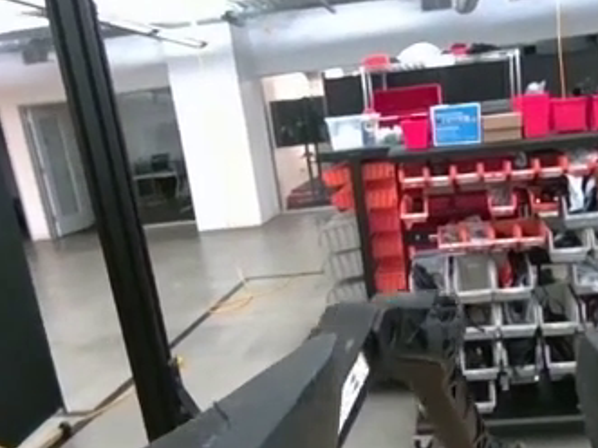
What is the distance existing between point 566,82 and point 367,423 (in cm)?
351.8

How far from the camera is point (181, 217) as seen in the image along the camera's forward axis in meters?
6.14

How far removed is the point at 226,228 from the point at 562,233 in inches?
169.75

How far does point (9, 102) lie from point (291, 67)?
2.49 m

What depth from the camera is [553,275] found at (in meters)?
2.22

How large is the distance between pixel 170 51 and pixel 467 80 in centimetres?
297.3

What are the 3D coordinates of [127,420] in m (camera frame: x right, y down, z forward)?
(-0.862, 1.008, 3.116)

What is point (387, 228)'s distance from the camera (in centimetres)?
278.7

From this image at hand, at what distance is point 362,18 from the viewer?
5.49m

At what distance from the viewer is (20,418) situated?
117.07 inches

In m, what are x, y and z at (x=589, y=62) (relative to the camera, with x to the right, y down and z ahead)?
(2.414, -1.357, 4.581)

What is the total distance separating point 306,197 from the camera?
5875 mm

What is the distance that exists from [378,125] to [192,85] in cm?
346.8

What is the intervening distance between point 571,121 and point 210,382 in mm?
2402

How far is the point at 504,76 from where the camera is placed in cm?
423.9

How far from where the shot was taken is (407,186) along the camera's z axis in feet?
7.62

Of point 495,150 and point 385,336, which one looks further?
point 495,150

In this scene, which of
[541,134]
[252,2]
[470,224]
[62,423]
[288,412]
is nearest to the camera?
[288,412]

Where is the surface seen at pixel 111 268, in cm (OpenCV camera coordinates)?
(-19.5, 4.8, 65.9)

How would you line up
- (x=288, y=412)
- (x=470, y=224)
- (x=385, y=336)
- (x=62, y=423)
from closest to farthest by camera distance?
1. (x=288, y=412)
2. (x=385, y=336)
3. (x=470, y=224)
4. (x=62, y=423)

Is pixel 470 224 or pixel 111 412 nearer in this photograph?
pixel 470 224

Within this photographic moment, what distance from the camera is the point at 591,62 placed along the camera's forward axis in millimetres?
4577
